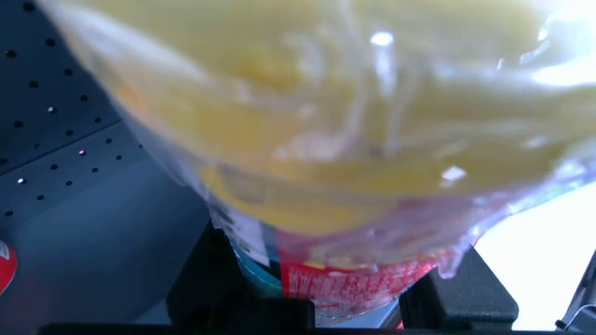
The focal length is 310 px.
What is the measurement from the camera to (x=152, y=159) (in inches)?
13.02
